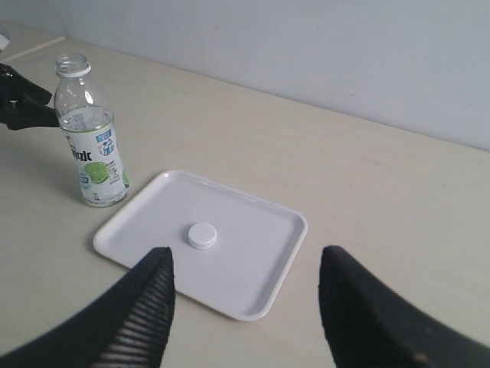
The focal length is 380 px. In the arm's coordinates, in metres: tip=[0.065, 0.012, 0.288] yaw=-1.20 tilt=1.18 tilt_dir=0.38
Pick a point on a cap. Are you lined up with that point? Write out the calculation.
Cap: at (203, 235)
Going straight down, the gripper lands: below the picture
Error right in the picture: about -0.054 m
Error up in the picture: about 0.258 m
Picture right, in the arm's axes = (cos(yaw), sin(yaw)) = (cos(-1.20), sin(-1.20)) = (0.362, -0.932)
Picture up, in the arm's axes = (-sin(yaw), cos(yaw)) = (0.932, 0.362)
Move = error right * picture right + error up * picture up = -0.054 * (0.362, -0.932) + 0.258 * (0.932, 0.362) = (0.221, 0.144) m
New position = tip + move = (0.065, 0.012) + (0.221, 0.144) = (0.286, 0.156) m
Distance to move = sqrt(0.221^2 + 0.144^2) = 0.264 m
Lined up (within 0.02 m)? 0.264 >= 0.02, so no
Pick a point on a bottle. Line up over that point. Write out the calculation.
Bottle: at (90, 138)
Going straight down, the gripper lands: below the picture
Error right in the picture: about -0.197 m
Error up in the picture: about 0.319 m
Picture right, in the arm's axes = (cos(yaw), sin(yaw)) = (cos(-1.20), sin(-1.20)) = (0.362, -0.932)
Picture up, in the arm's axes = (-sin(yaw), cos(yaw)) = (0.932, 0.362)
Move = error right * picture right + error up * picture up = -0.197 * (0.362, -0.932) + 0.319 * (0.932, 0.362) = (0.226, 0.299) m
New position = tip + move = (0.065, 0.012) + (0.226, 0.299) = (0.291, 0.311) m
Distance to move = sqrt(0.226^2 + 0.299^2) = 0.375 m
Lined up before moving (within 0.02 m)? 0.375 >= 0.02, so no
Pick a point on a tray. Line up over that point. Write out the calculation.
Tray: at (260, 268)
Going straight down, the gripper lands: below the picture
Error right in the picture: about 0.025 m
Error up in the picture: about 0.216 m
Picture right, in the arm's axes = (cos(yaw), sin(yaw)) = (cos(-1.20), sin(-1.20)) = (0.362, -0.932)
Picture up, in the arm's axes = (-sin(yaw), cos(yaw)) = (0.932, 0.362)
Move = error right * picture right + error up * picture up = 0.025 * (0.362, -0.932) + 0.216 * (0.932, 0.362) = (0.210, 0.055) m
New position = tip + move = (0.065, 0.012) + (0.210, 0.055) = (0.275, 0.067) m
Distance to move = sqrt(0.210^2 + 0.055^2) = 0.217 m
Lined up before moving (within 0.02 m)? 0.217 >= 0.02, so no
